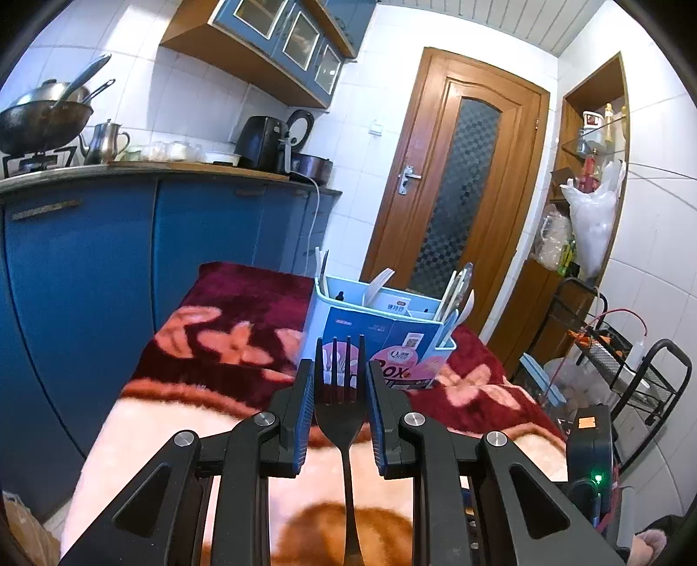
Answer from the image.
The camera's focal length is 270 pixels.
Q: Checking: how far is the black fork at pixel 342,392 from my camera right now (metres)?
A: 0.118 m.
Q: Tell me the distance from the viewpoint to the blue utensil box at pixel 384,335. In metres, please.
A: 0.273 m.
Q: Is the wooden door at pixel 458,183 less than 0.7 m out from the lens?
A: No.
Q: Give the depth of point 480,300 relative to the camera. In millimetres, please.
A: 1526 mm.
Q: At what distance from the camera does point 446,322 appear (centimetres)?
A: 34.6 cm.
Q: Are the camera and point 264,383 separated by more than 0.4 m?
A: No.
